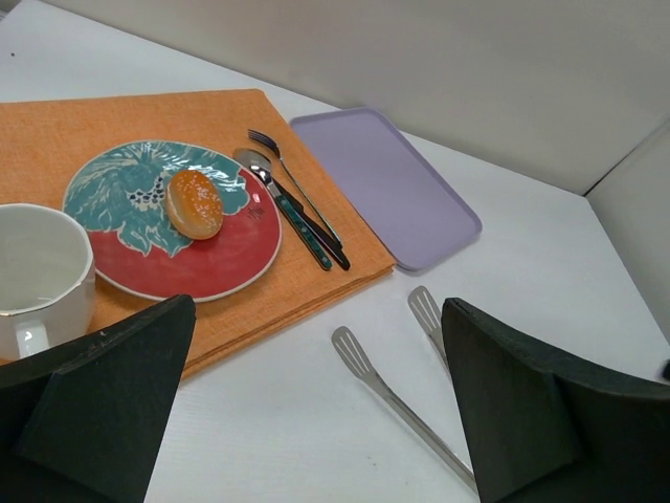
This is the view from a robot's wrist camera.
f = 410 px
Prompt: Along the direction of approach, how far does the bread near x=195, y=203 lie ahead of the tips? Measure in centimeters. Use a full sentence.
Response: The approach-axis offset between the TCP and the bread near x=195, y=203 is 21.5 centimeters.

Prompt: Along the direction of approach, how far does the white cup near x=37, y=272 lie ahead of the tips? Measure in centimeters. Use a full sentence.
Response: The approach-axis offset between the TCP and the white cup near x=37, y=272 is 10.3 centimeters.

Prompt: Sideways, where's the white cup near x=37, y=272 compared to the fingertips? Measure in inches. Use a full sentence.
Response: The off-center distance of the white cup near x=37, y=272 from the gripper centerline is 8.6 inches to the left.

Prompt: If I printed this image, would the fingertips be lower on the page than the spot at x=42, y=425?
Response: No.

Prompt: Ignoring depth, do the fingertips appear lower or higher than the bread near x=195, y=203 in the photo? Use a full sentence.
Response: In the photo, the fingertips appear lower than the bread near x=195, y=203.

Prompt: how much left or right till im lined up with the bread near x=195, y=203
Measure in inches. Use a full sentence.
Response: In the left-right direction, the bread near x=195, y=203 is displaced from the claw by 5.1 inches to the left.

